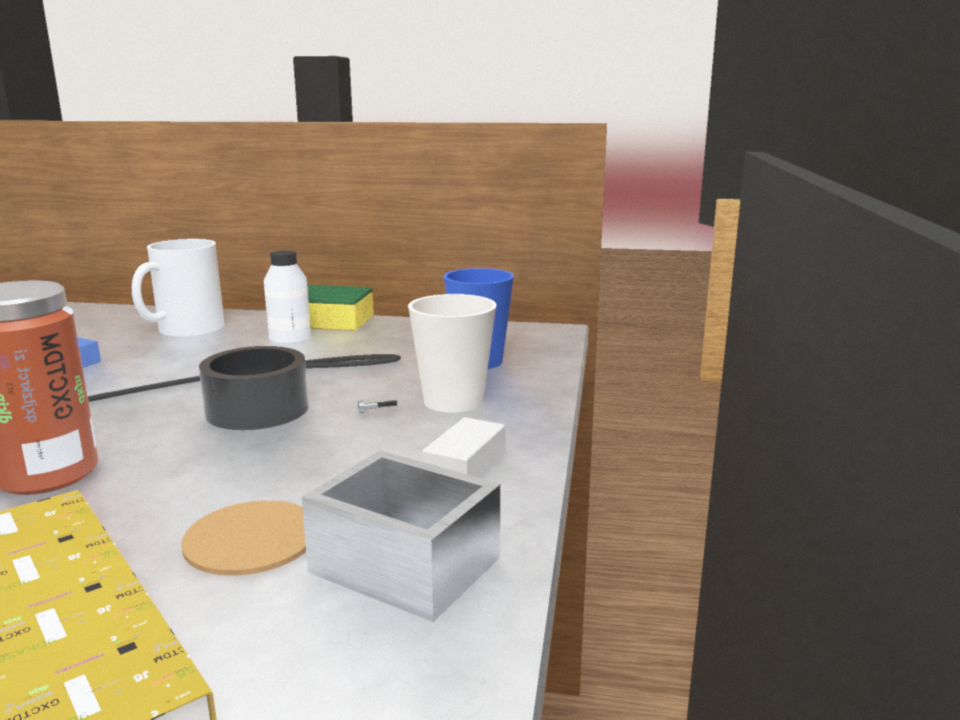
[request] I want to know how far point (520, 547) is from the mug at pixel (182, 287). (in m) Number only.
[reply] 0.61
[request] For the mug at pixel (182, 287) and the bin at pixel (397, 547), how much farther from the camera is the first? (in m) Number only.
[reply] 0.50
[request] Work out how far the coaster at pixel (246, 538) is from the camera's viewpoint. (in m) Number only.
[reply] 0.52
